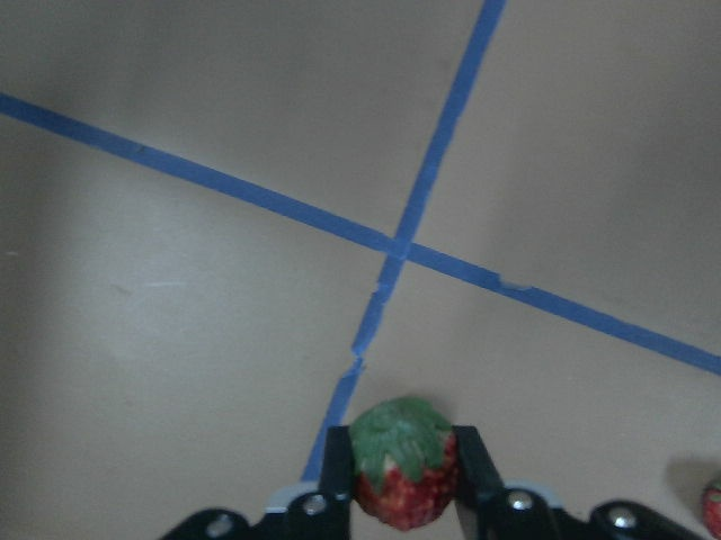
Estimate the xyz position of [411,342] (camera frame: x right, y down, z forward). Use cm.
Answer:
(2.6, 3.8, 27.7)

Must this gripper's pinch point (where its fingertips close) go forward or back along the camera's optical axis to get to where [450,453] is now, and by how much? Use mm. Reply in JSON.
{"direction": "back", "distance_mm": 21}

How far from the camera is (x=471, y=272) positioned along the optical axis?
0.883ft

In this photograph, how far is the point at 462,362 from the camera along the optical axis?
0.28 metres

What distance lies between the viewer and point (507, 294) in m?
0.27

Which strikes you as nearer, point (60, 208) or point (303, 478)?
point (60, 208)

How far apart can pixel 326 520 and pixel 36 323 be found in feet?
0.79

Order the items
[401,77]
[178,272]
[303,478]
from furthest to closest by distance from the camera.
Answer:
[303,478] > [178,272] > [401,77]

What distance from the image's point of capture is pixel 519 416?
0.28 metres

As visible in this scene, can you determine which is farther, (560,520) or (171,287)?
(171,287)

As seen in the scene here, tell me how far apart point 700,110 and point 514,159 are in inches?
3.59

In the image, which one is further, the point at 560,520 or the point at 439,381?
the point at 439,381

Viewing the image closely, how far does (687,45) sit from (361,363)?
22.2 centimetres

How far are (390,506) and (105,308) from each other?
0.684ft

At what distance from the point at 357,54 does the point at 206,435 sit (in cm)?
21.6

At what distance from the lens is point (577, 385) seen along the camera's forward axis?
0.920ft

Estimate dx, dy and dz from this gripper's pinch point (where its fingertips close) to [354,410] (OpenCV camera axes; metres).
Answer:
(-0.016, 0.018, 0.125)

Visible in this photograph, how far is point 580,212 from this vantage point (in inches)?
10.30

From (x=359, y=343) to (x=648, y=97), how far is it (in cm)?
18.7

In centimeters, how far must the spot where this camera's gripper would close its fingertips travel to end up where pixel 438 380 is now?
12.5

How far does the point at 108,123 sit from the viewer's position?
0.26 meters

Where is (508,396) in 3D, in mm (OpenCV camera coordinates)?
(79, 67, 283)

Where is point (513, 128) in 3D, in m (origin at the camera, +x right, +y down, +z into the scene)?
(0.074, -0.070, 0.254)

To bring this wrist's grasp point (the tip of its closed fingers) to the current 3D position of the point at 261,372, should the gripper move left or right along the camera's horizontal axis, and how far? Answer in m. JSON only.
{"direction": "left", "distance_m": 0.066}

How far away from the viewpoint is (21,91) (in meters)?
0.26

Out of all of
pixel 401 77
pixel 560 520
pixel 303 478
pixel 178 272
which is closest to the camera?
pixel 560 520

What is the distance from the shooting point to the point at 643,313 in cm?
27.2
